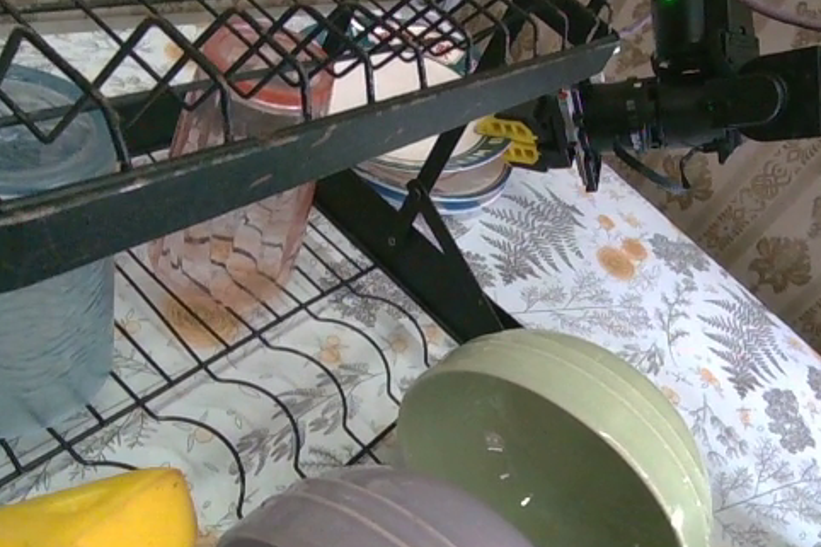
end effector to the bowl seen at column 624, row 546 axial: 15 centimeters.
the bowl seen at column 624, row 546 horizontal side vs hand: Right.
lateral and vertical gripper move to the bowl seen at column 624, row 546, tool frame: 5 centimeters right; 18 centimeters down.
